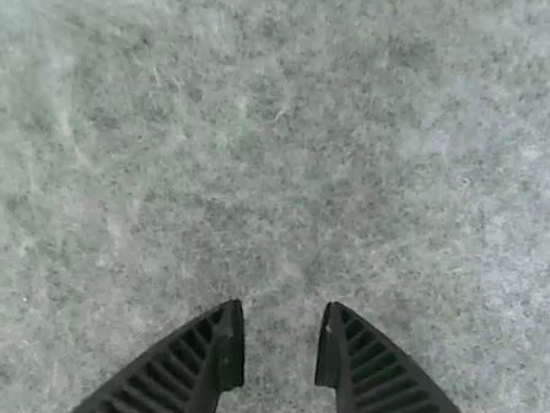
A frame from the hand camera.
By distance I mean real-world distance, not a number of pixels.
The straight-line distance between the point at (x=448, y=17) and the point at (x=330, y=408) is 103 millimetres.
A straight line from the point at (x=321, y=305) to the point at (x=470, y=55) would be 74 millimetres long.
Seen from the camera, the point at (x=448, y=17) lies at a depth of 146 millimetres.
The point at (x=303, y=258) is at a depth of 136 millimetres.
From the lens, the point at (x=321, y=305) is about 136 millimetres away.
